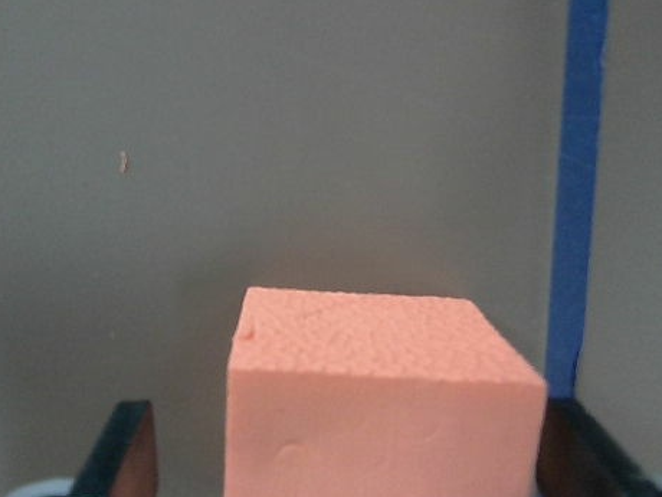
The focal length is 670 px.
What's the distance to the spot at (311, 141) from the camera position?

Looks like 169 mm.

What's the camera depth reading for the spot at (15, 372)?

The camera is 176 mm from the spot at (15, 372).

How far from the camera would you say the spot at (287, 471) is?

Maybe 123 mm.

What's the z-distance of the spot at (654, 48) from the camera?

Approximately 170 mm.

